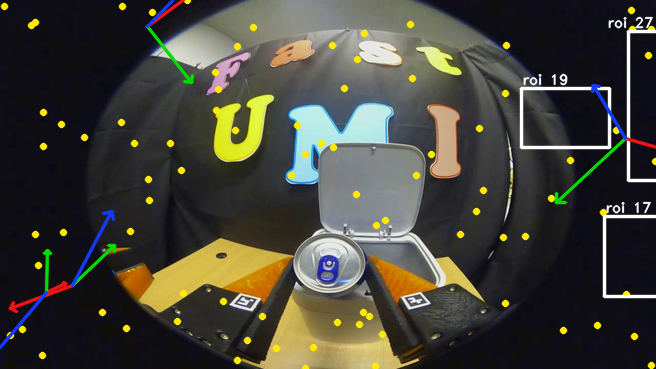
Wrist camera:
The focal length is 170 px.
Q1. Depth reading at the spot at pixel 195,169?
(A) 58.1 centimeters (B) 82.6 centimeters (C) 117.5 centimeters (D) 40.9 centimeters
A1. (A) 58.1 centimeters

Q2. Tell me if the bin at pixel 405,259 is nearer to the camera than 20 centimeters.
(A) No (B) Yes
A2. (A) No

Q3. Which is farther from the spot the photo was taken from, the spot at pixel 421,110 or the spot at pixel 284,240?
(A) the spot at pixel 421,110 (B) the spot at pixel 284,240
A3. (B) the spot at pixel 284,240

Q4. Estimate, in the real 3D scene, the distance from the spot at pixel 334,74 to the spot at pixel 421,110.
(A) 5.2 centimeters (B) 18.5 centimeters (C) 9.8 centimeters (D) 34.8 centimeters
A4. (D) 34.8 centimeters

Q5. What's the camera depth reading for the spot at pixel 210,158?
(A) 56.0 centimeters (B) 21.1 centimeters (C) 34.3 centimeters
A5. (A) 56.0 centimeters

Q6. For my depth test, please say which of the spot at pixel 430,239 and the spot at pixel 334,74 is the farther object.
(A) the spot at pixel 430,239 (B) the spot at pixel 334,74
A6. (A) the spot at pixel 430,239

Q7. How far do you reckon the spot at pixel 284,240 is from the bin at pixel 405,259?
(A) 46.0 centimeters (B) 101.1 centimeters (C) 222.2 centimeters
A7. (A) 46.0 centimeters

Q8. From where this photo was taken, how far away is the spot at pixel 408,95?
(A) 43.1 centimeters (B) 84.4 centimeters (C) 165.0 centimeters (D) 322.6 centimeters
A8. (A) 43.1 centimeters

